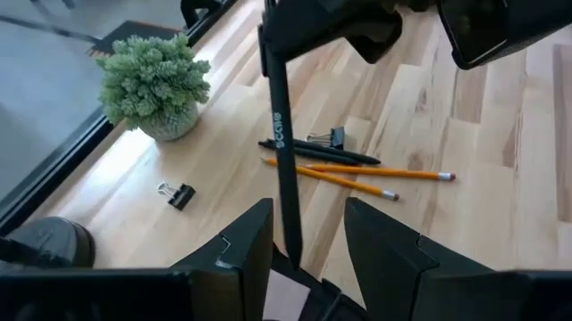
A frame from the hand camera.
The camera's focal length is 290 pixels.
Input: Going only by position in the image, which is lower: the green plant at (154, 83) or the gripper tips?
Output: the gripper tips
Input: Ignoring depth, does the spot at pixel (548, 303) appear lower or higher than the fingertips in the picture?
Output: lower
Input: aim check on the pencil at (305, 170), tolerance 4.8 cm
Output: no
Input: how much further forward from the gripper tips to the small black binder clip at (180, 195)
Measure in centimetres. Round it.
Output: 25 cm
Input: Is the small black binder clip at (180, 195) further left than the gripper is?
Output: yes
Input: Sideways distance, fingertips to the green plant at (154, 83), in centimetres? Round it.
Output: left: 18 cm
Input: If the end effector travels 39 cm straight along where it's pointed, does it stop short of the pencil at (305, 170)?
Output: no
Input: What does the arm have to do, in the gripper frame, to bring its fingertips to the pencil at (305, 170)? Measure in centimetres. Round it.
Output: right: 1 cm, down: 9 cm, forward: 27 cm
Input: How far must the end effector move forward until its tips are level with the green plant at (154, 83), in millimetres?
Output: 281 mm
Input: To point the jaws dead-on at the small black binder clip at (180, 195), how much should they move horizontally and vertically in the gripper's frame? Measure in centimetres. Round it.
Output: left: 15 cm, down: 12 cm
